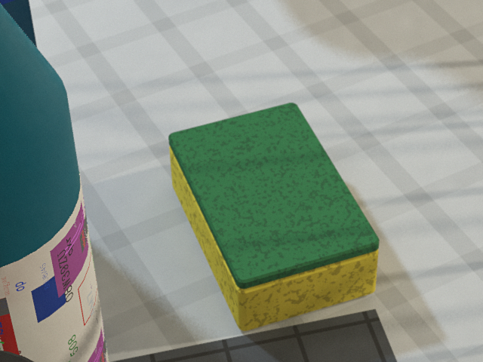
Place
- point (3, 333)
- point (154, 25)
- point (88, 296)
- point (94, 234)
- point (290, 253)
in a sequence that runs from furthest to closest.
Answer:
point (154, 25) → point (94, 234) → point (290, 253) → point (88, 296) → point (3, 333)

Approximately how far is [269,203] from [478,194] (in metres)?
0.120

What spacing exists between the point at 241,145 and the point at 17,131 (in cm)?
24.0

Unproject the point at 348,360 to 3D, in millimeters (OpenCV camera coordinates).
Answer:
(48, 80, 554)

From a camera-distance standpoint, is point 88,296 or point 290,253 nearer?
point 88,296

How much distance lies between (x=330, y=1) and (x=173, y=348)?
10.84 inches

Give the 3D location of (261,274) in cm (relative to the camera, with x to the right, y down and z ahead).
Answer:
(0.9, 4.1, 54.5)

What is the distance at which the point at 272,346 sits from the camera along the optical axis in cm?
56.1

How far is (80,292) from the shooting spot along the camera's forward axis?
1.435 feet

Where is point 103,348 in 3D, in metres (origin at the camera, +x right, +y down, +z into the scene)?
(-0.053, 0.065, 0.479)

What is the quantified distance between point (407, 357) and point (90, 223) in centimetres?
17.2

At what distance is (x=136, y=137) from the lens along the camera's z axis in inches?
26.17

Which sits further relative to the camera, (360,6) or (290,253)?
(360,6)

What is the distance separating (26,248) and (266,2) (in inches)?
15.10

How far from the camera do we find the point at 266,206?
22.63 inches

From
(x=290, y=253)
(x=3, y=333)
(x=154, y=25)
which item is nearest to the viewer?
(x=3, y=333)

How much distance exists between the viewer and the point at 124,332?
56.9cm

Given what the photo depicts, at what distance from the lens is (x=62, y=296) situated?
0.426 meters

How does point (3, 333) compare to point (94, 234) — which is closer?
point (3, 333)

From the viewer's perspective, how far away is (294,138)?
0.608 meters

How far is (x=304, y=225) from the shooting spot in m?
0.565

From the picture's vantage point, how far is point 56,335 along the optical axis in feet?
1.425

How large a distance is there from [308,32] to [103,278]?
0.217 m
